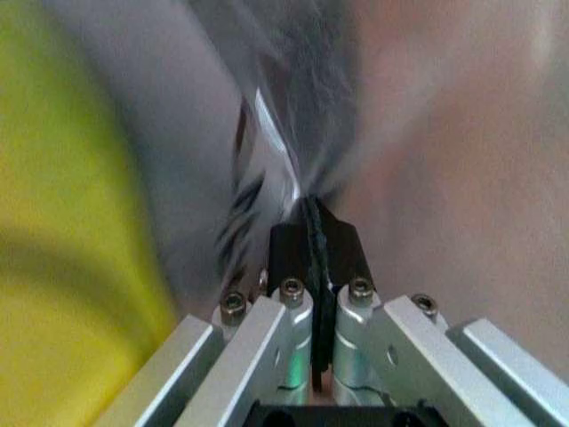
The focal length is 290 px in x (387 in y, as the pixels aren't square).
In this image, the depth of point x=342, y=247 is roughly 11.0 centimeters.
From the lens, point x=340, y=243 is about 11.2 centimeters away.
